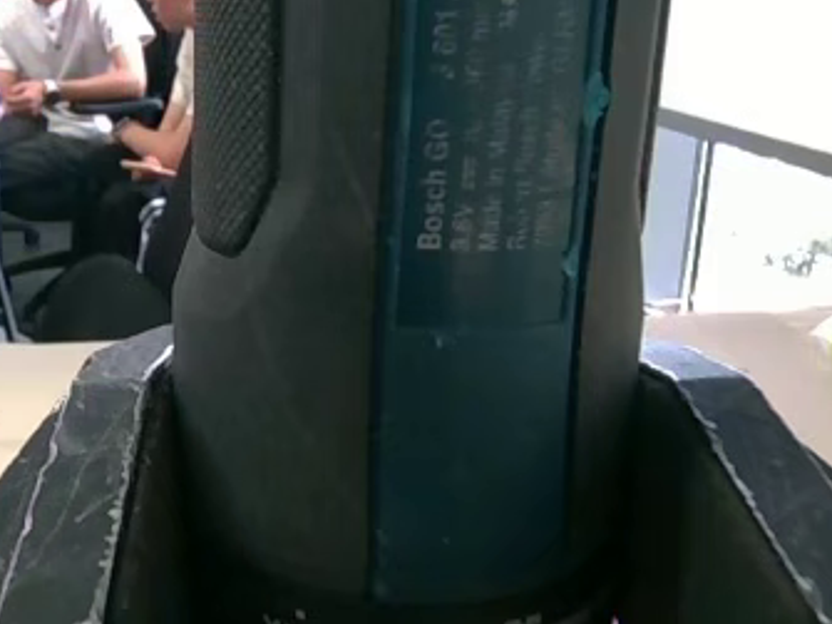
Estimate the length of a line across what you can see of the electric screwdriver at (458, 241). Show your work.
Physical span ~ 3.1 cm
Endpoints: (197, 231), (637, 249)
Span in pixels = sqrt((637 - 197)**2 + (249 - 231)**2) = 440 px
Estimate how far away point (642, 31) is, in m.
0.063
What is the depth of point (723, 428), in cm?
6.9
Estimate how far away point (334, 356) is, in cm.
6.6
